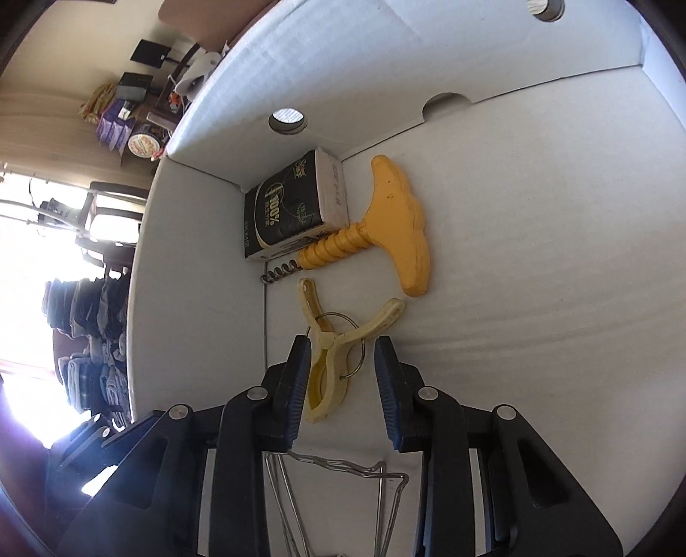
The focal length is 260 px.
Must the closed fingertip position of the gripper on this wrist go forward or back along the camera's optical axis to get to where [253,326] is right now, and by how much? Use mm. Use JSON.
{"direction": "forward", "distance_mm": 22}

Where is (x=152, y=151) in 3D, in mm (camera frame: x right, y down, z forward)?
(-1177, -784, 1213)

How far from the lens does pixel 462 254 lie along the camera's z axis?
0.107 m

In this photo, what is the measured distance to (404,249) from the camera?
10.9cm

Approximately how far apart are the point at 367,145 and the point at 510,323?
0.107 meters

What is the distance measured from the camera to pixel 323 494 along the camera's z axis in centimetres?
13.0

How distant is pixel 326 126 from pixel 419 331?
10.4 cm

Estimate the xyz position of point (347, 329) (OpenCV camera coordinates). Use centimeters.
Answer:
(0.4, 2.7, 13.3)

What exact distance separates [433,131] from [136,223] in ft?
5.747

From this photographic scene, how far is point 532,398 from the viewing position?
77 millimetres

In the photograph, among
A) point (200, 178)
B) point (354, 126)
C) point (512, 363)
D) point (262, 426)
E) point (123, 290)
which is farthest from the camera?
point (123, 290)

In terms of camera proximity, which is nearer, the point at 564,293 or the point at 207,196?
the point at 564,293

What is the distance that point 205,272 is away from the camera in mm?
133

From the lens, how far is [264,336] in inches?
6.18

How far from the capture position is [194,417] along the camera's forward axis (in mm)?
64

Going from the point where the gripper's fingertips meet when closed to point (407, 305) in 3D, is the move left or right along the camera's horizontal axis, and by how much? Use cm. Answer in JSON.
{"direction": "right", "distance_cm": 3.0}

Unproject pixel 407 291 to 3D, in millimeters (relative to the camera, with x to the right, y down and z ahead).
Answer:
(28, 6, 109)

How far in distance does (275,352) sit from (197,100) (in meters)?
0.143

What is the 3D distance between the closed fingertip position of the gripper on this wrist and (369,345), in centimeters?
1.4

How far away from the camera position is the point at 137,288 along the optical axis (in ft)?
0.338

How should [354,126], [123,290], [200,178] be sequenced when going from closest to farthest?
[354,126]
[200,178]
[123,290]

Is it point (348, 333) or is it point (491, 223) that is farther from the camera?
point (348, 333)

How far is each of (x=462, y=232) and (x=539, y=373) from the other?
0.070 meters

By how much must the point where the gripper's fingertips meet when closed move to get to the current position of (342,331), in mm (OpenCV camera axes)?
(0, -8, 5)

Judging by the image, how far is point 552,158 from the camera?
0.263 ft

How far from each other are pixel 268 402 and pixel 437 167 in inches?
4.87

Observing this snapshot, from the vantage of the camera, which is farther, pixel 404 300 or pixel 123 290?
pixel 123 290
